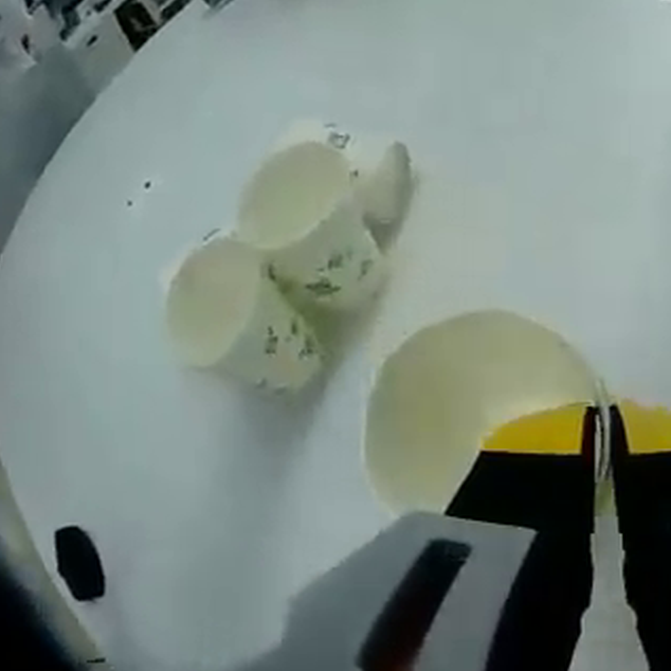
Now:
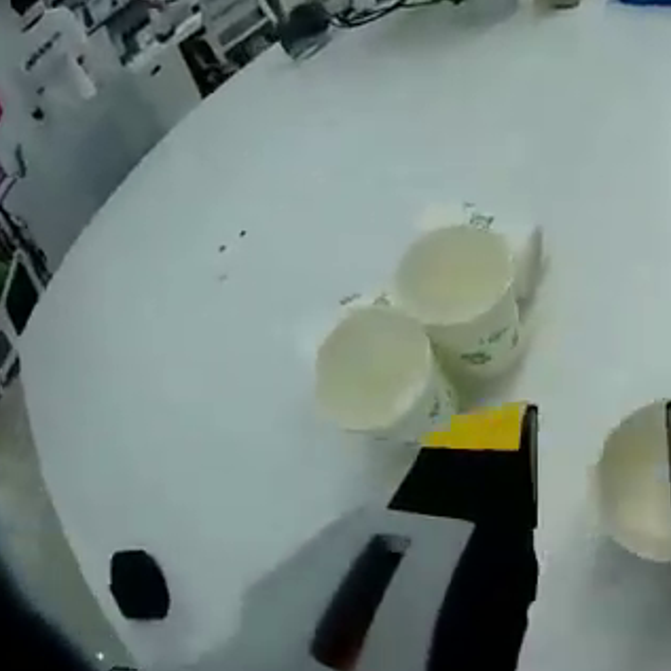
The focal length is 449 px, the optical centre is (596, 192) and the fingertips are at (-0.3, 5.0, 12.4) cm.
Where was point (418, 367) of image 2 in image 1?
[245, 296]
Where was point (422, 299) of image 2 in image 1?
[260, 224]
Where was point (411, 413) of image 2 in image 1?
[241, 347]
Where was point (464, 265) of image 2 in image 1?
[303, 184]
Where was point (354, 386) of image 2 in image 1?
[199, 321]
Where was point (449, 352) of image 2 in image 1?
[292, 282]
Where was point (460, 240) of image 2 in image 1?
[302, 157]
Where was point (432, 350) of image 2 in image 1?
[268, 278]
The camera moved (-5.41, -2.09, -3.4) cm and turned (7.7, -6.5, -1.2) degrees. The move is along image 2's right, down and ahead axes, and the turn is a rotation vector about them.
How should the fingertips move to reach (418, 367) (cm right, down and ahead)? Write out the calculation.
Same point in image 1: (245, 296)
Lens distortion: too large to triangulate
Depth by eye ≈ 20.2 cm
Right of the camera ≈ -9.0 cm
Down from the camera ≈ 8.8 cm
Offset = (right, down, depth) - fingertips = (-9.0, 8.8, 20.2) - (-0.3, 5.0, 12.4) = (-8.7, 3.8, 7.8) cm
Would closing now pinch that exact spot? no
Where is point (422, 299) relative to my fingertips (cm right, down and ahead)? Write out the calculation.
Same point in image 1: (260, 224)
Lens distortion: too large to triangulate
Depth by eye ≈ 23.0 cm
Right of the camera ≈ -9.6 cm
Down from the camera ≈ 5.9 cm
Offset = (right, down, depth) - fingertips = (-9.6, 5.9, 23.0) - (-0.3, 5.0, 12.4) = (-9.3, 0.9, 10.6) cm
Would closing now pinch that exact spot? no
